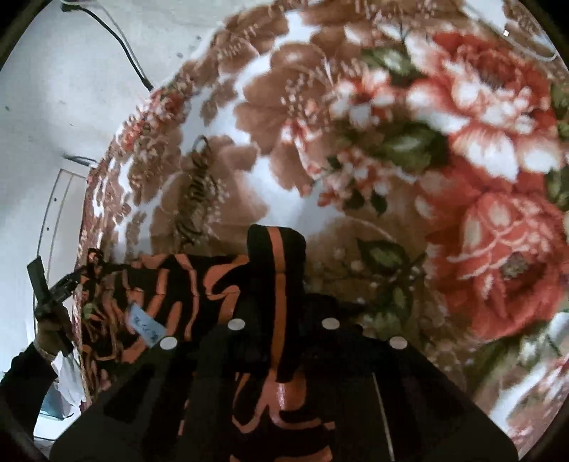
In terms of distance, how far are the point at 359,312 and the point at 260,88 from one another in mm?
248

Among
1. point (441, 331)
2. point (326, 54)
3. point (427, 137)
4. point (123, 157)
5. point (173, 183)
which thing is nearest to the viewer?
point (441, 331)

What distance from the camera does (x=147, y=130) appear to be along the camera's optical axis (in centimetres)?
37.7

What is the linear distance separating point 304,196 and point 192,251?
0.462 feet

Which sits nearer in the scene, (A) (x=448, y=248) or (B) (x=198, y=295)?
(A) (x=448, y=248)

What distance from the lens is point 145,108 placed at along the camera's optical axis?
0.39 meters

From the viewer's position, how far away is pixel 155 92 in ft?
1.24

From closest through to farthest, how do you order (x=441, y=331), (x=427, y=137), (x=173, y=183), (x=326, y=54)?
(x=441, y=331) < (x=427, y=137) < (x=326, y=54) < (x=173, y=183)

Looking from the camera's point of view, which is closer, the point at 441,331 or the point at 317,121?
the point at 441,331

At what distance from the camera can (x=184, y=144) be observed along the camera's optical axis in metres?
0.30

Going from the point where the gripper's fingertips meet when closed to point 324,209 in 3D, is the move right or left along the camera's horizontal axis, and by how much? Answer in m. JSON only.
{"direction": "right", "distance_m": 0.030}

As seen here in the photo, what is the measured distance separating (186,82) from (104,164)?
0.54 metres

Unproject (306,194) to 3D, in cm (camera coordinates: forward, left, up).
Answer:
(17.7, -1.8, 2.9)

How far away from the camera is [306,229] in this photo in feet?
0.56

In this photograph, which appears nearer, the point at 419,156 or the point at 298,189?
the point at 419,156

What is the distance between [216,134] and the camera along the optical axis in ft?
0.83

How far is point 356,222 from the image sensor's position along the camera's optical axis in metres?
0.15

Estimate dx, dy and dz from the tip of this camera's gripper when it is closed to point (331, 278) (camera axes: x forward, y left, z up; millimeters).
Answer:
(18, -32, 3)

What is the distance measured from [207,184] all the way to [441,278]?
251 millimetres

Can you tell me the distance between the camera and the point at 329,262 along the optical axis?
0.15 m

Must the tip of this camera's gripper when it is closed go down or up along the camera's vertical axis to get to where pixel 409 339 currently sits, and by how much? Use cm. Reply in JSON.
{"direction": "down", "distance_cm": 3.2}

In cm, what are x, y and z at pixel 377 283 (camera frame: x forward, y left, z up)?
(13.0, -6.0, -3.5)

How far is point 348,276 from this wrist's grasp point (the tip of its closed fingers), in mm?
45

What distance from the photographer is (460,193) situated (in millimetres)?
114

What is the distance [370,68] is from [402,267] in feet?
0.58

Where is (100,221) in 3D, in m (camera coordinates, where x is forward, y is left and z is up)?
(0.512, 0.583, 0.027)

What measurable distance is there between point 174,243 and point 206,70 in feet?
0.97
